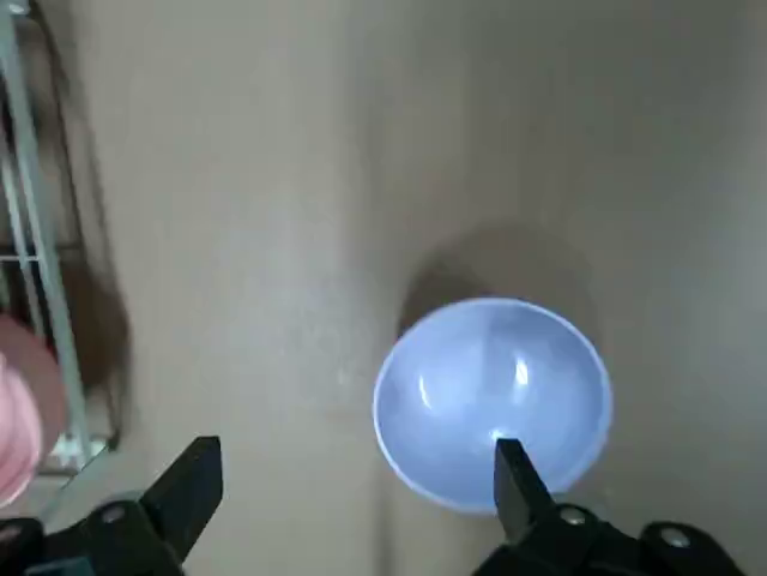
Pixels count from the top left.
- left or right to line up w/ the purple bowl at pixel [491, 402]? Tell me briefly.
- The purple bowl? right.
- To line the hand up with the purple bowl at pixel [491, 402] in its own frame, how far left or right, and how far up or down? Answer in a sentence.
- It's 7.5 centimeters right and 3.7 centimeters down in the gripper's frame.
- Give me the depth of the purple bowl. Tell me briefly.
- 30.0 centimeters.
